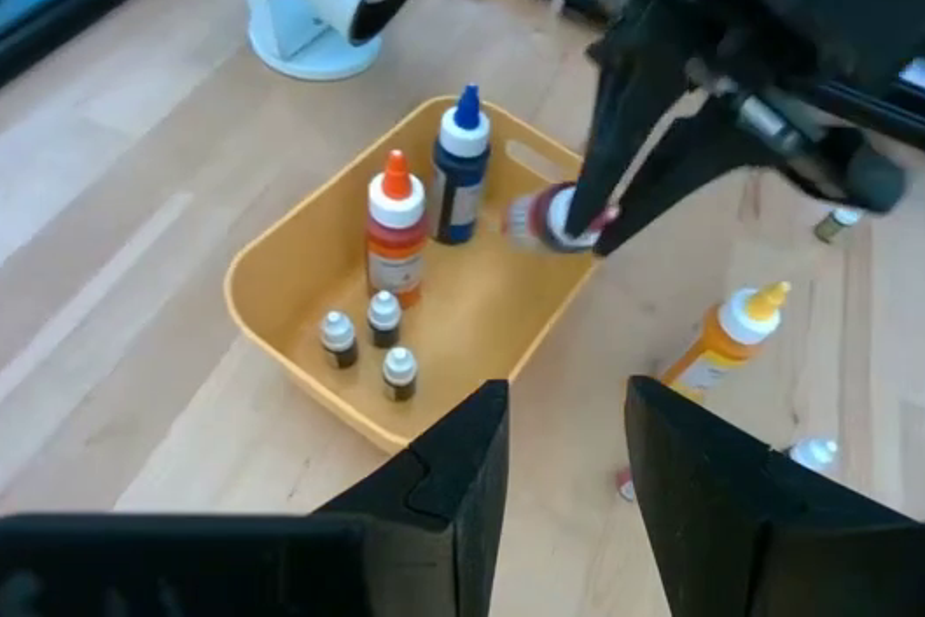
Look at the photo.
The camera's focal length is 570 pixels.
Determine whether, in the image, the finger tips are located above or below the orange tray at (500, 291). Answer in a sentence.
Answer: The finger tips appear below the orange tray at (500, 291) in the image.
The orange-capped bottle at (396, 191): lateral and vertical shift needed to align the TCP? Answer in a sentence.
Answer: Go 66 mm left and 15 mm up.
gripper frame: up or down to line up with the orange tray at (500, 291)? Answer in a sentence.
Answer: Move down.
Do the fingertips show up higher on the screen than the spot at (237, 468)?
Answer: Yes.
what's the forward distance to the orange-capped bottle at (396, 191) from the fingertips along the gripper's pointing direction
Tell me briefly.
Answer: Around 176 mm to go.
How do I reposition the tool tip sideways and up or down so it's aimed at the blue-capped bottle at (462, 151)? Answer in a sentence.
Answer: Shift 38 mm left and 30 mm up.
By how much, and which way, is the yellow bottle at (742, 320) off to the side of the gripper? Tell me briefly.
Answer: Just about 109 mm right.
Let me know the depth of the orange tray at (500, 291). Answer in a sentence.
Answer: The depth is 380 mm.
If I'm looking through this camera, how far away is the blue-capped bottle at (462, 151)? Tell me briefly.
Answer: Maybe 308 mm.
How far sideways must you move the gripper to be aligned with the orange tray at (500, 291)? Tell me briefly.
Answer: 19 mm left.
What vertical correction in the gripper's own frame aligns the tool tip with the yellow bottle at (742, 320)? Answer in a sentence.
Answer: Move the gripper 51 mm down.
